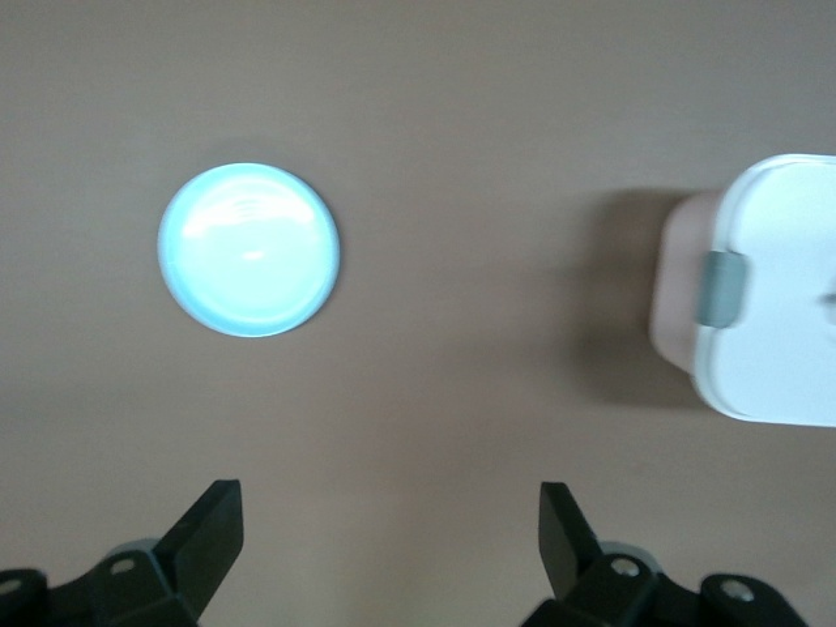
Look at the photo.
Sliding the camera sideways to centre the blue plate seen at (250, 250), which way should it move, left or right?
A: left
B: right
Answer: A
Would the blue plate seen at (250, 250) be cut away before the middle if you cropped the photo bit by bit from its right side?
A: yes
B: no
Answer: B
